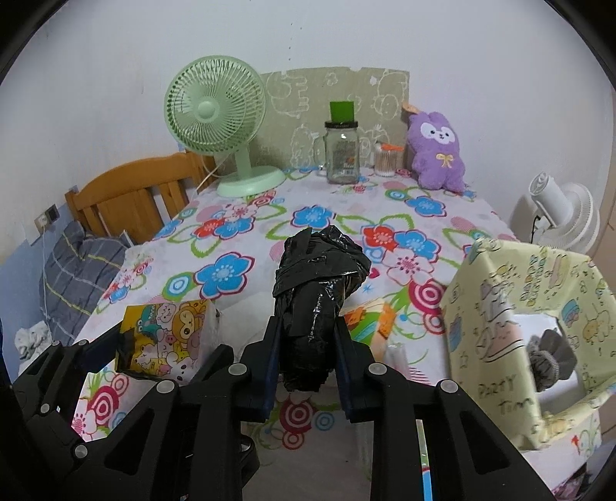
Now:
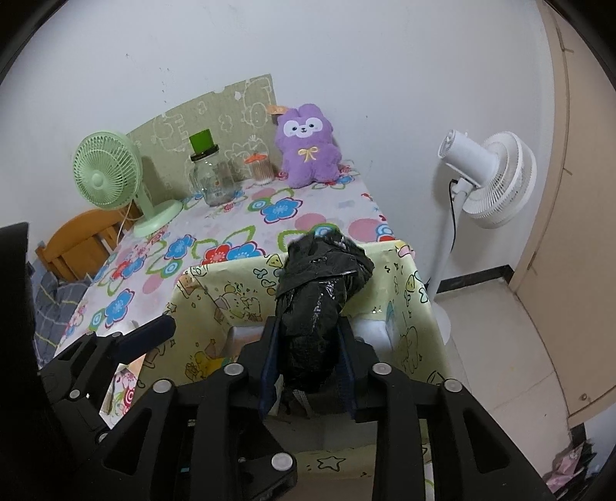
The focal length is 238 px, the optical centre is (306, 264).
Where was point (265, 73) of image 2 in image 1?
[404, 69]
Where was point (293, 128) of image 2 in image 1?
[432, 131]
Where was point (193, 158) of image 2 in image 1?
[330, 125]
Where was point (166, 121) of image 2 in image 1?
[285, 80]
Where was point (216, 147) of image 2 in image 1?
[356, 123]
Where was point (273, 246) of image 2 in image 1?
[443, 240]
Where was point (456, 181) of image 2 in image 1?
[539, 218]
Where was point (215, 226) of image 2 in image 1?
[355, 204]
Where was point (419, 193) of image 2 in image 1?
hidden
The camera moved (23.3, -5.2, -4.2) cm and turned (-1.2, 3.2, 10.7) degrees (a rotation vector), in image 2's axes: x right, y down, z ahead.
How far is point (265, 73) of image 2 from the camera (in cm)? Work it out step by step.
Match in image 1: (404, 69)
Lens distortion: too large to triangulate
Estimated depth ~ 45.0 cm
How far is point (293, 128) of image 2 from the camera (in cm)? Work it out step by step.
Match in image 1: (432, 131)
Lens distortion: too large to triangulate
Estimated depth ~ 48.2 cm
